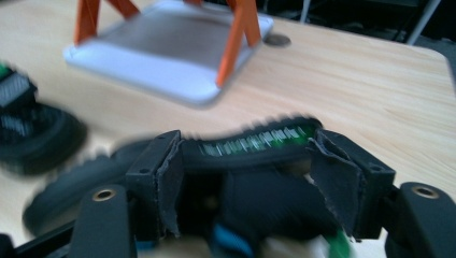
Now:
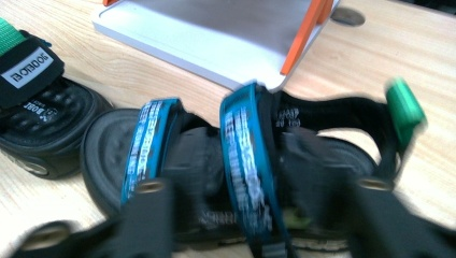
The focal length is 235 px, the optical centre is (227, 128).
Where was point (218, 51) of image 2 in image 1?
[167, 74]
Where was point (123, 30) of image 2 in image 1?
[90, 65]
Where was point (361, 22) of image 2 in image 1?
[289, 44]
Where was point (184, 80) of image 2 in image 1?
[140, 98]
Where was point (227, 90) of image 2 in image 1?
[174, 103]
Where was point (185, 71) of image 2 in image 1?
[141, 92]
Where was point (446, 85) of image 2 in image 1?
[347, 84]
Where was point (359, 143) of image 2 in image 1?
hidden
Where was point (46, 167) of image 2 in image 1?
[24, 168]
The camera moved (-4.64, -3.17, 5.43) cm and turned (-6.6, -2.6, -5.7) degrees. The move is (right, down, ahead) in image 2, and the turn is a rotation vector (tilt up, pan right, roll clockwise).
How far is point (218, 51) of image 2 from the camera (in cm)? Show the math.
In image 1: (167, 74)
Lens distortion: small
Corrected for the turn = (167, 74) rotated by (6.6, 2.6, 5.7) degrees = (183, 40)
Parallax in x = 183 - 218 = -35 px
Pixels from centre = 183 - 227 = -44 px
Depth = (focal length * move right - pixels from centre * move ahead) / parallax = (235 * (-4.64) - (-44) * 5.43) / (-35) = (-1090.4 - (-238.92)) / (-35) = -851.48 / (-35) = 24.3 cm
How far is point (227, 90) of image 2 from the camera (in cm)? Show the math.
In image 1: (174, 103)
Lens distortion: small
Corrected for the turn = (174, 103) rotated by (6.6, 2.6, 5.7) degrees = (188, 71)
Parallax in x = 188 - 227 = -39 px
Pixels from centre = 188 - 227 = -39 px
Depth = (focal length * move right - pixels from centre * move ahead) / parallax = (235 * (-4.64) - (-39) * 5.43) / (-39) = (-1090.4 - (-211.77)) / (-39) = -878.63 / (-39) = 22.5 cm
